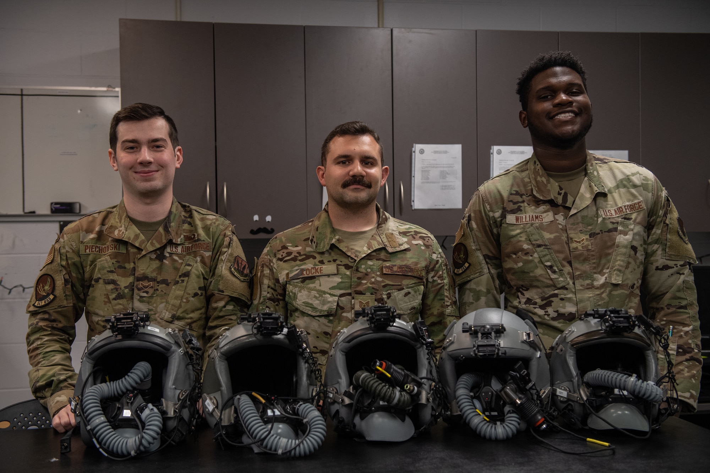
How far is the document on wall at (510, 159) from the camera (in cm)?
289.3
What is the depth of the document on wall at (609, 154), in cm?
293.9
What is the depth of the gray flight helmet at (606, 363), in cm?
122.7
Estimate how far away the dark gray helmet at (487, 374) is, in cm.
124.7
